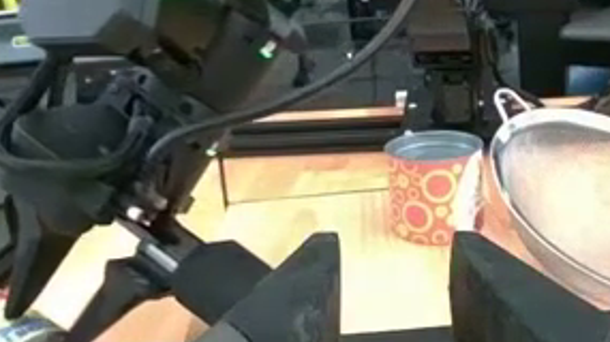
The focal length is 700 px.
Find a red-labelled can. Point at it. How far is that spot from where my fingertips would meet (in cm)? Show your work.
Where the fingertips would meet: pixel (391, 258), depth ≈ 11.0 cm
Red-labelled can: pixel (433, 154), depth ≈ 45.6 cm
Forward = object depth - fingertip depth = 45.6 - 11.0 = 34.6 cm
Right of the fingertips ≈ 5.9 cm
Down from the fingertips ≈ -0.8 cm
Straight-line distance = sqrt(forward^2 + right^2 + down^2) = sqrt(34.6^2 + 5.9^2 + (-0.8)^2) = 35.1 cm
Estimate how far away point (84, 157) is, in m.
0.300
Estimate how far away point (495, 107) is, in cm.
73.6
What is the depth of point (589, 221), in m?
0.498
